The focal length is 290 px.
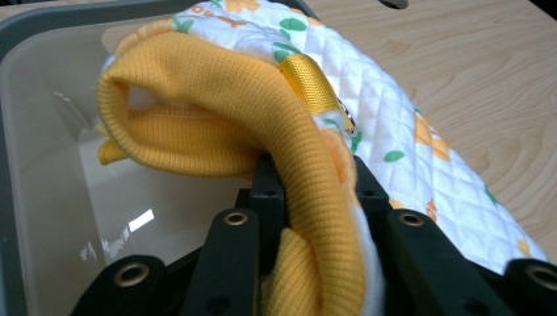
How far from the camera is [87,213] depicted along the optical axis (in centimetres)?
18.4

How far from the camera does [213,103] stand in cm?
8.7

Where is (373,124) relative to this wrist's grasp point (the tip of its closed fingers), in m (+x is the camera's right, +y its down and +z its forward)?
(0.033, -0.023, 0.013)

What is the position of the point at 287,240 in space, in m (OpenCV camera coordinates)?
(0.002, 0.022, 0.077)

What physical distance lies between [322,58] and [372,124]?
0.044 m

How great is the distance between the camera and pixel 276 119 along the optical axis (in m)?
0.081

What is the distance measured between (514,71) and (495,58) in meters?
0.027

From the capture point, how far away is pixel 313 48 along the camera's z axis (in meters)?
0.145

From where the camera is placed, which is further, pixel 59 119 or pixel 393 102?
pixel 59 119

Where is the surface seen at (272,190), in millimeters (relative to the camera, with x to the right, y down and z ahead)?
(-2, 9, 79)

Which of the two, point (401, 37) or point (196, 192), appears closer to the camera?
point (196, 192)

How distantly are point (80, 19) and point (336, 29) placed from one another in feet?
0.880

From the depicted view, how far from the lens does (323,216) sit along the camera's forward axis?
71mm

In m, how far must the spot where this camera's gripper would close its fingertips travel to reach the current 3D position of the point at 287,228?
0.036

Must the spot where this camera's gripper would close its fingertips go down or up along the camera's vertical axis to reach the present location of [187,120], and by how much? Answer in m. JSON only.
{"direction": "up", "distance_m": 0.021}

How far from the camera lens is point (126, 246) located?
185mm

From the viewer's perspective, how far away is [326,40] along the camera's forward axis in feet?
0.479

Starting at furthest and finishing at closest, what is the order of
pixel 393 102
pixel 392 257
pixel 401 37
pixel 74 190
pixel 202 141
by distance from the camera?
pixel 401 37
pixel 74 190
pixel 393 102
pixel 202 141
pixel 392 257

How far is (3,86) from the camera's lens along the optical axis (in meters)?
0.146

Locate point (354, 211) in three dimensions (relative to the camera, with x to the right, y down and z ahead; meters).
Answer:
(0.020, 0.014, 0.076)

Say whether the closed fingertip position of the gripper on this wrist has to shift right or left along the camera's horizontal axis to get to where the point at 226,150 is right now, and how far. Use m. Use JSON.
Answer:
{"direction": "left", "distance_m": 0.028}

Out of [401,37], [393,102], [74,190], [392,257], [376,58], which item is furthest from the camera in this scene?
[401,37]

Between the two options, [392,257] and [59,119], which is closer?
[392,257]

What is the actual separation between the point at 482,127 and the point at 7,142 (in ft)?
1.257

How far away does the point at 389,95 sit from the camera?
0.428 feet

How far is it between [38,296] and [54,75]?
0.142 m
